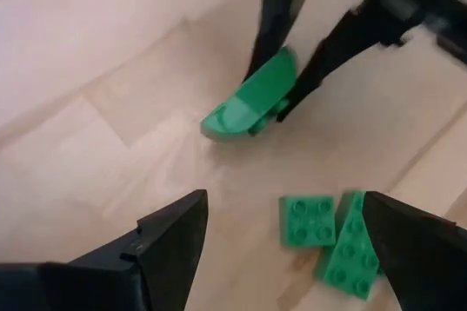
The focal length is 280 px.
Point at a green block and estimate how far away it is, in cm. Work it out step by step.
Location: (308, 229)
Edges: (280, 222), (334, 220)
Size in pixels = sqrt((334 - 280)^2 + (222 - 220)^2) = 54 px
Actual size: about 3.4 cm
Distance from the camera = focal length * actual size / size in pixels = 280 * 3.4 / 54 = 17.6 cm
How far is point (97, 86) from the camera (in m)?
0.19
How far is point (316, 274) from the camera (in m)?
0.19
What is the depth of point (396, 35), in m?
0.12
